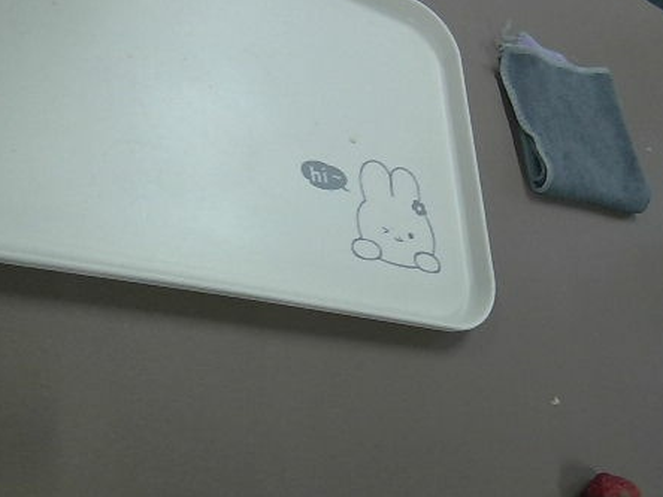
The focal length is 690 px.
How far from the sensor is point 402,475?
1.052 ft

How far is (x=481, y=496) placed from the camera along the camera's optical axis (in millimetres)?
341

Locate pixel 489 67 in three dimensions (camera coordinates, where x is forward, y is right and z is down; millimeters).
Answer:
(496, 111, -127)

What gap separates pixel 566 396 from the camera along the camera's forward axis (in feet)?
1.333

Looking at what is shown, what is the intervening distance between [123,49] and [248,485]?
204 mm

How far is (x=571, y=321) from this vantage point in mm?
437

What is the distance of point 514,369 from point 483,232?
8.0 cm

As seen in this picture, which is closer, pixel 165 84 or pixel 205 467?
pixel 205 467

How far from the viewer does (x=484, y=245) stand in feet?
1.314

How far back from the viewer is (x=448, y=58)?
18.10 inches

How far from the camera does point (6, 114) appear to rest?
0.282 m

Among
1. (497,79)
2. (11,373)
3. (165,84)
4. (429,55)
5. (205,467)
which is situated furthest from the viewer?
(497,79)

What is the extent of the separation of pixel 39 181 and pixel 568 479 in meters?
0.309

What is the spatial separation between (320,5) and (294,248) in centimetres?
16.4

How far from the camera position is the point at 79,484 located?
0.798 ft

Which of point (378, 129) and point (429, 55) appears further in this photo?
point (429, 55)

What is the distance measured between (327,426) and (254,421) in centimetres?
3.7

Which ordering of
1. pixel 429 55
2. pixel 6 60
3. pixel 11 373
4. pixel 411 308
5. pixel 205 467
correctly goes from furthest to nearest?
pixel 429 55
pixel 411 308
pixel 6 60
pixel 205 467
pixel 11 373

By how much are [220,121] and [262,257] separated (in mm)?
72

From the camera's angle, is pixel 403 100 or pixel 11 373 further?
pixel 403 100

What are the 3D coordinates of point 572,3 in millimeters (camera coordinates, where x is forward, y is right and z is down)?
(606, 207, -210)

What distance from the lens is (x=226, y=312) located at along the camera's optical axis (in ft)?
0.994

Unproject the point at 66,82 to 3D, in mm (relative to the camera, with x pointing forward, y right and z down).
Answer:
(302, -114, -71)
